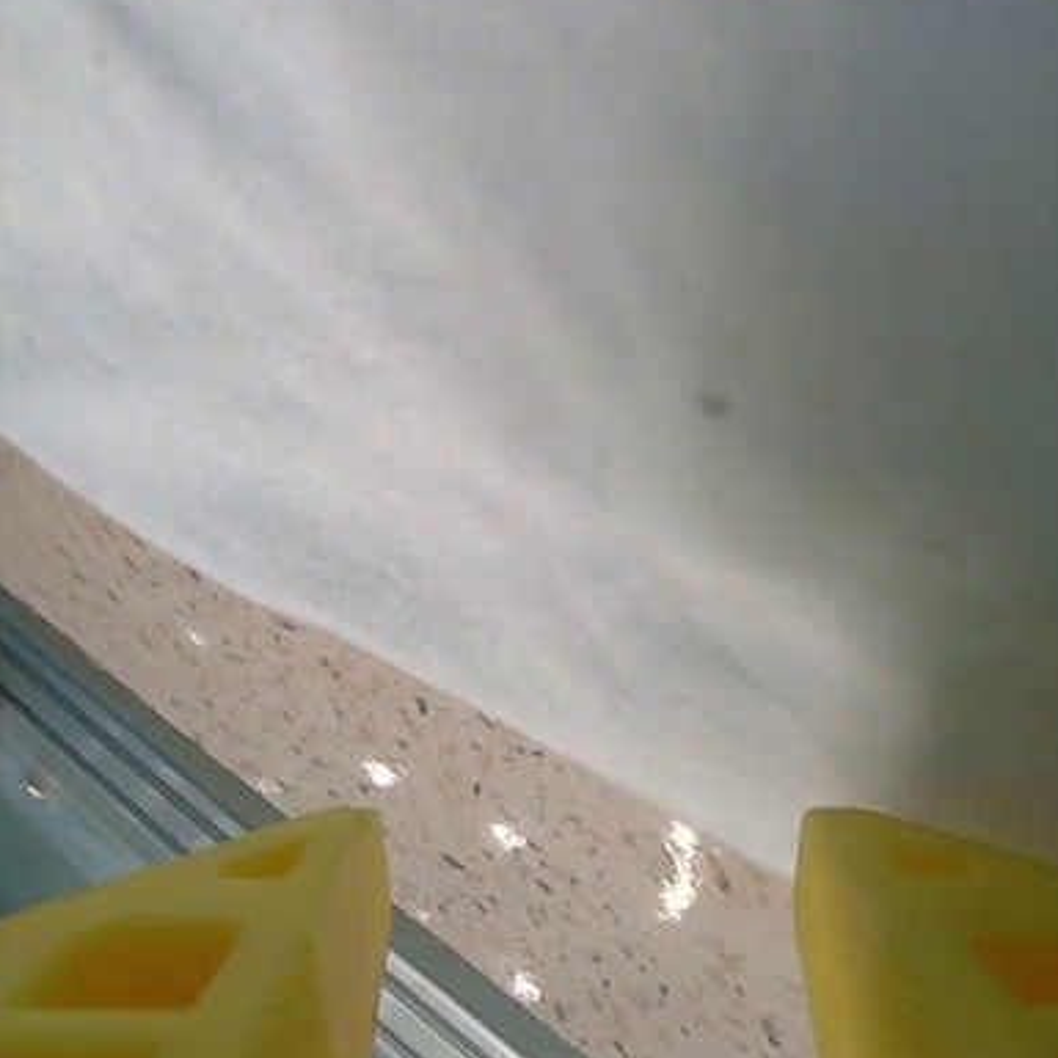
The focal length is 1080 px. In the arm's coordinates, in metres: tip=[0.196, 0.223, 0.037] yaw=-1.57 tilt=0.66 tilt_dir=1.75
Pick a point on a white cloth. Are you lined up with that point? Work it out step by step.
White cloth: pixel (786, 282)
Going straight down, the gripper lands at: (775, 652)
Offset right in the image ≈ -0.003 m
Offset up in the image ≈ 0.042 m
Image right, in the arm's axes = (cos(yaw), sin(yaw)) = (cos(-1.57), sin(-1.57)) = (0.001, -1.000)
Image up, in the arm's axes = (-sin(yaw), cos(yaw)) = (1.000, 0.001)
Move = offset right × image right + offset up × image up = -0.003 × (0.001, -1.000) + 0.042 × (1.000, 0.001) = (0.042, 0.003) m
Goal = tip + move = (0.196, 0.223) + (0.042, 0.003) = (0.238, 0.226) m
Distance to move = √(0.042² + 0.003²) = 0.042 m
Lined up (within 0.02 m)? 0.042 ≥ 0.02, so no
